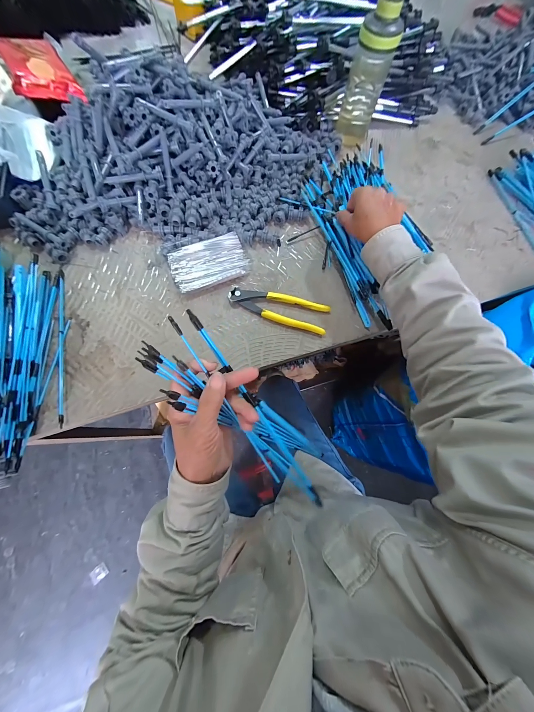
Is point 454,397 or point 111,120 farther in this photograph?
point 111,120

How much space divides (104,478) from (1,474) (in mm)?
838

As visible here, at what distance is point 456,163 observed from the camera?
20.79 inches

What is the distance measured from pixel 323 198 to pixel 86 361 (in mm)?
498

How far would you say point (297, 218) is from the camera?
459 millimetres

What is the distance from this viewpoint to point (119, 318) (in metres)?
0.395

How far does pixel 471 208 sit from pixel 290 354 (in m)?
0.485

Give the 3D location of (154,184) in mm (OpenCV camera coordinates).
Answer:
(-189, -288, 411)

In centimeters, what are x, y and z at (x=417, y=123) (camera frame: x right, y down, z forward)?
(33.9, -52.3, 55.0)

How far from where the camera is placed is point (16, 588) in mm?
876

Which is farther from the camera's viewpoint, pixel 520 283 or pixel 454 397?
pixel 520 283

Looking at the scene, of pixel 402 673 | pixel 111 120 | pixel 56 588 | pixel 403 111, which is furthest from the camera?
pixel 56 588

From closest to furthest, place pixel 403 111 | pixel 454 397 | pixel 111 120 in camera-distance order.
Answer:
pixel 454 397, pixel 111 120, pixel 403 111

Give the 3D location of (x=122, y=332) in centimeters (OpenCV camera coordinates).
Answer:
(-22.9, -3.7, 38.8)

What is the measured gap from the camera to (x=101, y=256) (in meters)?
0.428

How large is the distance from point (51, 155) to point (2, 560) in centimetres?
131.0

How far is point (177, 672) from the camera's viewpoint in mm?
192

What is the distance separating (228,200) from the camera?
16.84 inches

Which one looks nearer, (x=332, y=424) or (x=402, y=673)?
(x=402, y=673)

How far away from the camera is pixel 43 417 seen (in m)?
0.342

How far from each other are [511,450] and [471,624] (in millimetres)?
120

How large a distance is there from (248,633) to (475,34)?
1239 millimetres

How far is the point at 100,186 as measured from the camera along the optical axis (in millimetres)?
408
